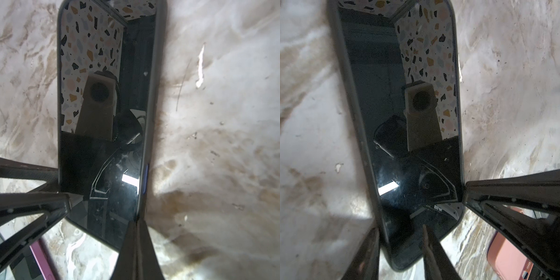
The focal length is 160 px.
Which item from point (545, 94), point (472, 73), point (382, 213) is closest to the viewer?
point (382, 213)

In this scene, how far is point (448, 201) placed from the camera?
126 mm

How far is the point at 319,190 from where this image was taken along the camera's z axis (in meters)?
0.070

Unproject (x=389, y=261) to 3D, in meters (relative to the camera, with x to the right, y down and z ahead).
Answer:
(-0.020, 0.074, 0.097)

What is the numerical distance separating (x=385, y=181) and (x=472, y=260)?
14.6cm

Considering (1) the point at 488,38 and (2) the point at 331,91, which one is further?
(1) the point at 488,38

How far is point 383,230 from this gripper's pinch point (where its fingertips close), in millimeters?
11

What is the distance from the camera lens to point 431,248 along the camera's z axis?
0.242 ft

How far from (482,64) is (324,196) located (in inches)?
6.09

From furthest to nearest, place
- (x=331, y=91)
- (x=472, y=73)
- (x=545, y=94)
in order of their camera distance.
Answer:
(x=545, y=94) > (x=472, y=73) > (x=331, y=91)

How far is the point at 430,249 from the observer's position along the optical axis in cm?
7.3

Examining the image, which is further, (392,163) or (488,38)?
(488,38)

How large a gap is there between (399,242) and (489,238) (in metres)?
0.135

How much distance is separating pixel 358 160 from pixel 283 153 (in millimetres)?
33

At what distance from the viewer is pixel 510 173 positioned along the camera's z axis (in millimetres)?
210

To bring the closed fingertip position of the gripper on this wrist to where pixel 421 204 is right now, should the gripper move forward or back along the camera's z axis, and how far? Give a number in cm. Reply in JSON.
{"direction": "forward", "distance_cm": 2.2}

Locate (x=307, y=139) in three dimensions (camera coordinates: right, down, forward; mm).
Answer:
(-51, 0, 66)

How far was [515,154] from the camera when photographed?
212 mm

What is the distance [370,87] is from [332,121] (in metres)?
0.026

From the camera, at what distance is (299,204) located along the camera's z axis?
6.5 cm

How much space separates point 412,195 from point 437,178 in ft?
0.070

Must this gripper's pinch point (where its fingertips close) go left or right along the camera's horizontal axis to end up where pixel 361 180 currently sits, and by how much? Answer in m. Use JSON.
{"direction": "left", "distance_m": 0.020}

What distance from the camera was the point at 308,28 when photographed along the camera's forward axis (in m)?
0.064

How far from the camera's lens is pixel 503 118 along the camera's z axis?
18.3 cm

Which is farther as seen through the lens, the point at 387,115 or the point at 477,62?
the point at 477,62

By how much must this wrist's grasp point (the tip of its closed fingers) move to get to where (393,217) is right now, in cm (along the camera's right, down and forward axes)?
(-0.5, -0.8, 0.8)

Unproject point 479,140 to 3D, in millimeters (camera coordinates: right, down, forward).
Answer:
(54, 1, 156)
